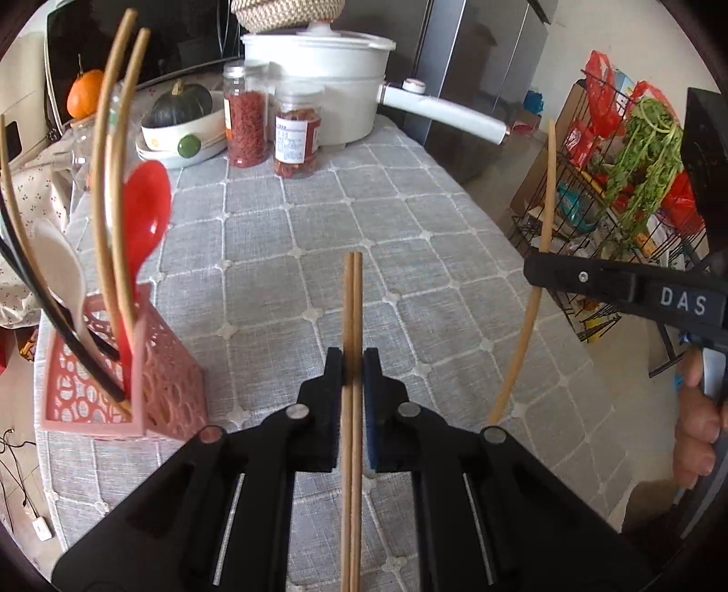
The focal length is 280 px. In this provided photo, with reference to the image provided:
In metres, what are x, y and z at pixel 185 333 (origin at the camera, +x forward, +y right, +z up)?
(0.200, -0.137, -0.039)

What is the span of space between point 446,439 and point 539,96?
2.62 meters

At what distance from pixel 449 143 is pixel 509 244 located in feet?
1.40

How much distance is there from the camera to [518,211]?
95.2cm

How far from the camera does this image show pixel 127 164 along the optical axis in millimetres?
319

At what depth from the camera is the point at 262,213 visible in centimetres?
29.1

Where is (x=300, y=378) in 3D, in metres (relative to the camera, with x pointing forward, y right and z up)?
(0.196, -0.038, -0.068)

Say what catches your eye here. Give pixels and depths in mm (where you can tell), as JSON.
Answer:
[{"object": "white spoon", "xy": [62, 264]}, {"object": "grey checked tablecloth", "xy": [410, 237], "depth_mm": 300}, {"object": "red spoon", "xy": [146, 219], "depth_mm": 93}, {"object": "pink perforated utensil holder", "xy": [150, 387], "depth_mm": 95}, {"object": "dark squash", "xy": [177, 106], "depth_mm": 268}, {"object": "long handle", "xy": [446, 111], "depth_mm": 338}]

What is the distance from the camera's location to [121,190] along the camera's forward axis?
0.253 ft

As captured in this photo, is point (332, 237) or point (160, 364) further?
point (332, 237)

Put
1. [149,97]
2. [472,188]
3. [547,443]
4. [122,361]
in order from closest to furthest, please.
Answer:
1. [122,361]
2. [547,443]
3. [149,97]
4. [472,188]

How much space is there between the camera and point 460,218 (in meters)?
0.33

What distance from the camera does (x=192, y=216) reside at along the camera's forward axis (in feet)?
0.90

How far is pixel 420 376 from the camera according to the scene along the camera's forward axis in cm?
20.8

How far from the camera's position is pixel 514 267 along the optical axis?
0.29 m

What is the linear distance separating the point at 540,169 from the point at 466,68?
0.58m

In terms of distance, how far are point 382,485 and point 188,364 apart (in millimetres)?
155
